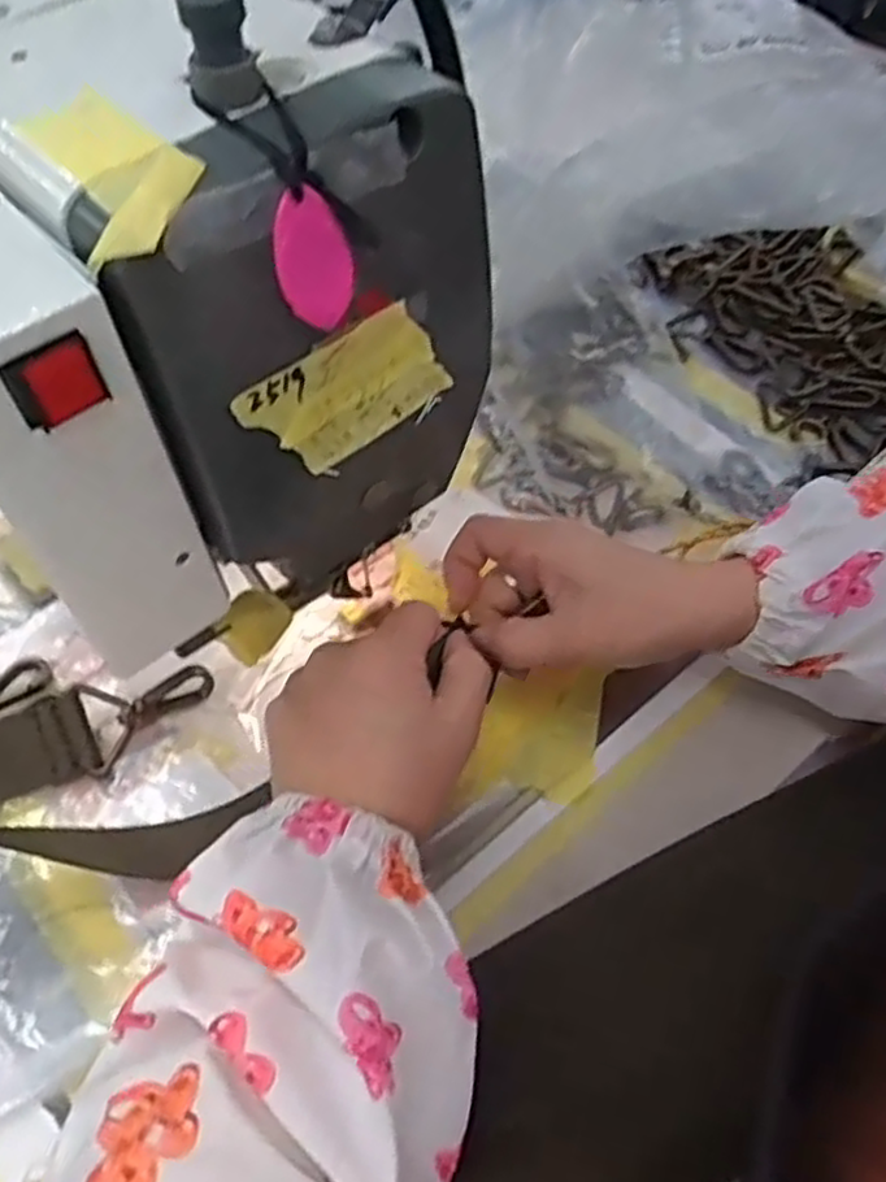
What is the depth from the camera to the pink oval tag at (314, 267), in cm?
22.6
